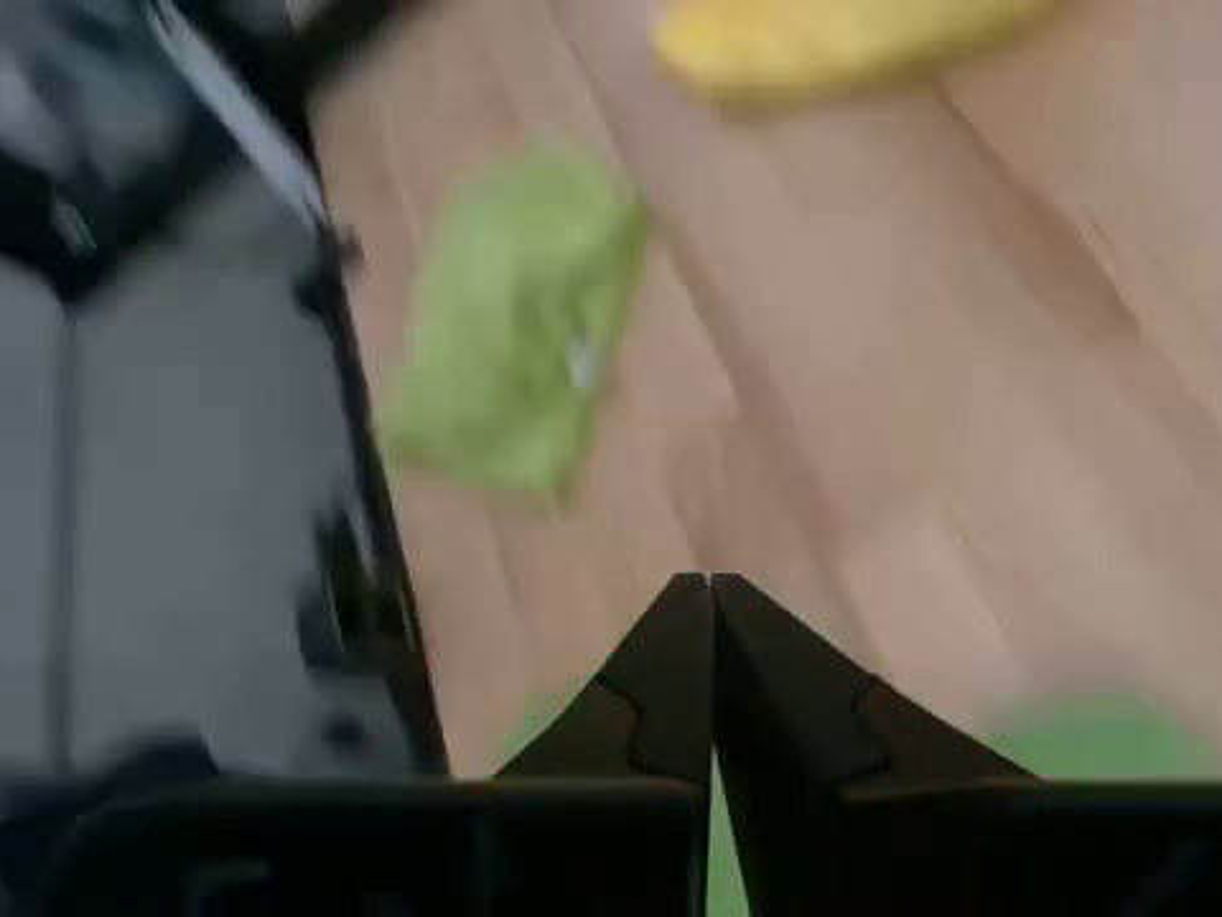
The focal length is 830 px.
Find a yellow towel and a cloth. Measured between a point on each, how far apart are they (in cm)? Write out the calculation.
Yellow towel: pixel (757, 49), depth ≈ 38.7 cm
Cloth: pixel (530, 268), depth ≈ 40.5 cm
Offset across the image ≈ 14.8 cm
Depth offset = 40.5 - 38.7 = 1.8 cm
Total distance = √(offset across the image² + depth offset²) = √(14.8² + 1.8²) = 14.9 cm
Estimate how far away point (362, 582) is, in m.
0.394
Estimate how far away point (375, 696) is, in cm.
40.4
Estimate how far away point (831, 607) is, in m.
0.312
